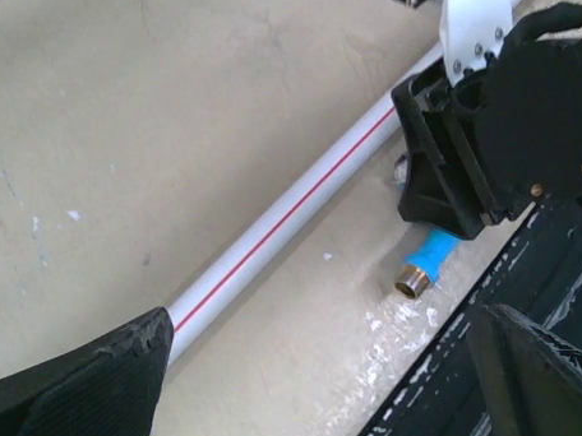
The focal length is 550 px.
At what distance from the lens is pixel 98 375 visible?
0.108 m

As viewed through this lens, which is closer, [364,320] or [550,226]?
[364,320]

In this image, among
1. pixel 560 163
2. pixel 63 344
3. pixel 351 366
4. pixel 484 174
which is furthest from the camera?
pixel 351 366

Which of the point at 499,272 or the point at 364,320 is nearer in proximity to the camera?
the point at 364,320

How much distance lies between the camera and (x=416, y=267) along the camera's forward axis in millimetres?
370

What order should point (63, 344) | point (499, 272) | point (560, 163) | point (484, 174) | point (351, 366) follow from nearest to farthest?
point (560, 163) < point (484, 174) < point (63, 344) < point (351, 366) < point (499, 272)

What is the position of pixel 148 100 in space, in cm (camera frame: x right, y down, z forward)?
(-9.4, -7.9, 38.5)

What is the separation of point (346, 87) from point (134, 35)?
0.504 ft

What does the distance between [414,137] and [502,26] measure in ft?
0.244

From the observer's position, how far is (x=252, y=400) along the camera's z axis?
35.3 centimetres

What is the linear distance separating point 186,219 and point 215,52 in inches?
4.89

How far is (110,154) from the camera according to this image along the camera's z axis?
37.1 cm

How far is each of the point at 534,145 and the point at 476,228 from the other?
14.0 cm

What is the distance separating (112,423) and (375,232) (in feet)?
0.986

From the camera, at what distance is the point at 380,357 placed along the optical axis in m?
0.376

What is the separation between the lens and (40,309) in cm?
34.2

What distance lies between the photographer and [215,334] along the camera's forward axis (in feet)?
1.174

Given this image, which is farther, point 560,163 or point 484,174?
point 484,174

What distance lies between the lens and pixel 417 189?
1.139 ft

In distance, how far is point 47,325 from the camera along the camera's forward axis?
34.0 cm

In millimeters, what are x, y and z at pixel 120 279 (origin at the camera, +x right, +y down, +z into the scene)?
(-104, 38, 354)

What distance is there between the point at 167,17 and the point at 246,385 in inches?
10.24

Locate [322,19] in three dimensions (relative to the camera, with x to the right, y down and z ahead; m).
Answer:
(0.025, -0.155, 0.429)
